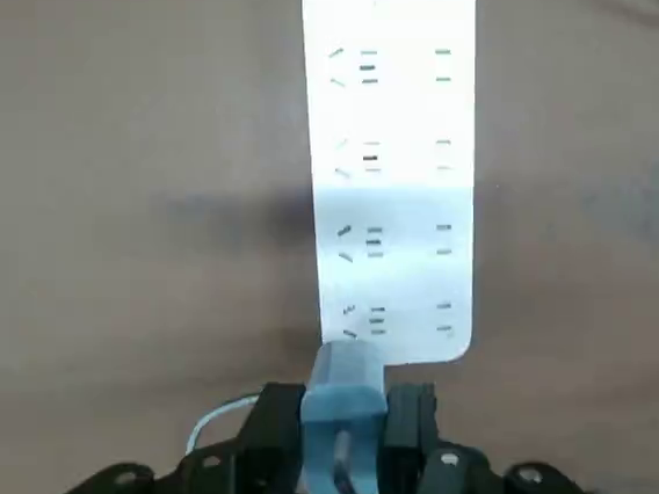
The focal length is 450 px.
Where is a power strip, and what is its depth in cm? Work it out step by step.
Pixel: (388, 45)
Opposite edges: (312, 173), (472, 173)
Size in pixels = 472 - 312 = 160 px
Real size ≈ 7.8 cm
Distance = focal length × real size / size in pixels = 450 × 7.8 / 160 = 21.9 cm
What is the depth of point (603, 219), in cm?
25.5
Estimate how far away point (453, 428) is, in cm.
27.8
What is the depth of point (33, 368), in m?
0.248
